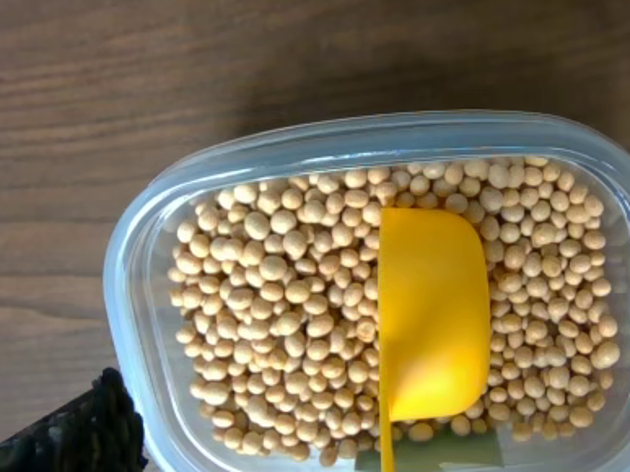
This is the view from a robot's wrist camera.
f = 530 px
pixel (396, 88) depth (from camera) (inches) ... 7.8
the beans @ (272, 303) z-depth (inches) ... 6.5
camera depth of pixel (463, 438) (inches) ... 6.8
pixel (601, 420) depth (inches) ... 6.1
